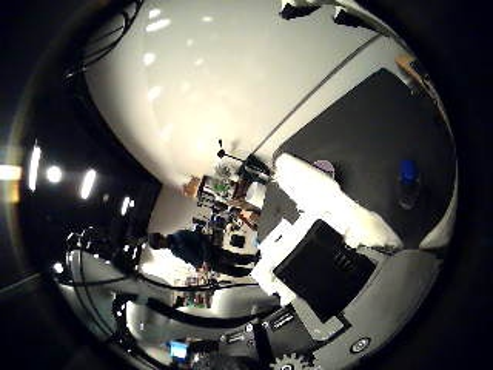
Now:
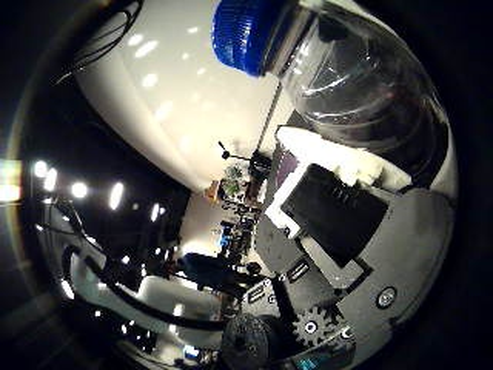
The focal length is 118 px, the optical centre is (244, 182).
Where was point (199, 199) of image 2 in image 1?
[170, 194]
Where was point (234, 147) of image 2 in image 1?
[231, 147]
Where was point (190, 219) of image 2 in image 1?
[158, 214]
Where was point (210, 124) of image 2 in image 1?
[215, 120]
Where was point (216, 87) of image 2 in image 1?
[240, 87]
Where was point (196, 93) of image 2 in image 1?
[215, 86]
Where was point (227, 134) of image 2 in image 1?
[229, 134]
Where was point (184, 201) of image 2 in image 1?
[153, 194]
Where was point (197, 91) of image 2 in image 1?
[217, 85]
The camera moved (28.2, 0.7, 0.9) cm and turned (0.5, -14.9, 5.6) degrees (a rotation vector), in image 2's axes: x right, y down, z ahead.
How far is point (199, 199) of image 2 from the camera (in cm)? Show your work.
Match in image 1: (170, 194)
Lens distortion: too large to triangulate
Estimated depth: about 645.3 cm
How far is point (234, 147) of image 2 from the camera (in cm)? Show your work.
Match in image 1: (231, 147)
Lens distortion: small
Without the rotation = (231, 147) rotated by (-0.5, 14.9, -5.6) degrees = (258, 148)
Disparity in x = 258 - 234 = 24 px
Pixels from centre = 258 - 244 = 14 px
Depth = (focal length * move right - pixels from centre * move ahead) / disparity = (118 * 28.2 - 14 * 0.9) / 24 = (3327.6 - 12.6) / 24 = 3315 / 24 = 138.1 cm
